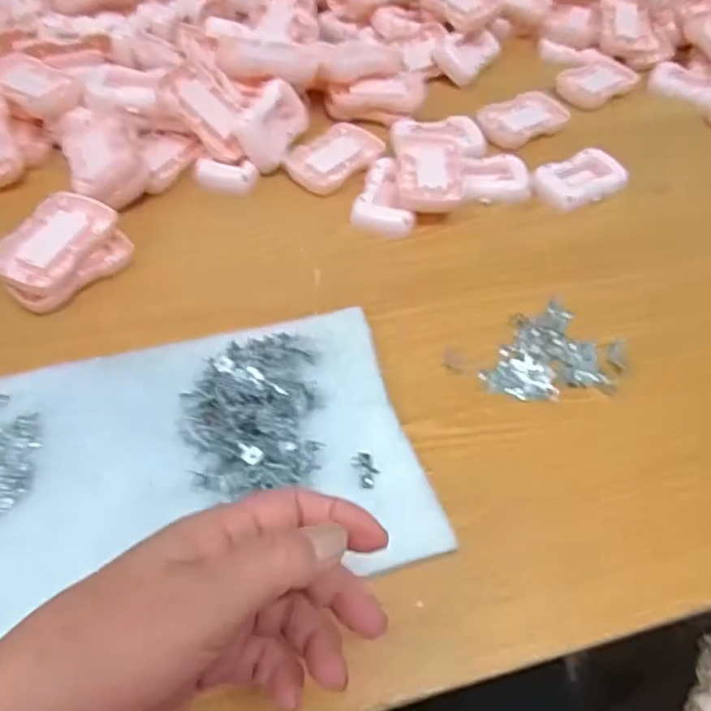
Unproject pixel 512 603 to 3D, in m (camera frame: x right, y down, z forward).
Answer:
(0.088, 0.138, 0.350)

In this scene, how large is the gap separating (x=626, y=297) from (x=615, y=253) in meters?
0.045

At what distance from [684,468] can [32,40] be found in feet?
2.184

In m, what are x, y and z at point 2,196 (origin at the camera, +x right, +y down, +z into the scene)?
(-0.296, -0.133, 0.528)

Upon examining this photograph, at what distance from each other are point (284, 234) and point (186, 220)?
8.2cm

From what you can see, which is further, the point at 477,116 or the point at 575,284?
the point at 477,116

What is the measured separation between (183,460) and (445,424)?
16.8 centimetres

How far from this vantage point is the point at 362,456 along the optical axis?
379 mm

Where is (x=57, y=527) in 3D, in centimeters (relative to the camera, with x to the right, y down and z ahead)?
(-16.9, 9.7, 35.6)

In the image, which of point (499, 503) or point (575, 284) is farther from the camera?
point (575, 284)

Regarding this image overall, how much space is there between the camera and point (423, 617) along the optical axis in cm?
34.3

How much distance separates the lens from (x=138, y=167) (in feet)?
1.663

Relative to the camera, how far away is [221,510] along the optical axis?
25.7cm

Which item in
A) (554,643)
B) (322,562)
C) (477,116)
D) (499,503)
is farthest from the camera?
(477,116)

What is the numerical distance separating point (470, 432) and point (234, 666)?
21.3cm

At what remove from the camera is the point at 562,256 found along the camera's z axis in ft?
1.687

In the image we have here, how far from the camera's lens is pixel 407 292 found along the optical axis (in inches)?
18.97

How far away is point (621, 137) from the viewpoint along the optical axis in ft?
2.041

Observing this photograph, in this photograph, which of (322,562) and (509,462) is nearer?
(322,562)

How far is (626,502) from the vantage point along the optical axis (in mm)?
392

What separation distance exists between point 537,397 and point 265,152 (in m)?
0.317

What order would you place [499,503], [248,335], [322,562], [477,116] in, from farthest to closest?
1. [477,116]
2. [248,335]
3. [499,503]
4. [322,562]

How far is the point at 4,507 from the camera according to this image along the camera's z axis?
358 millimetres
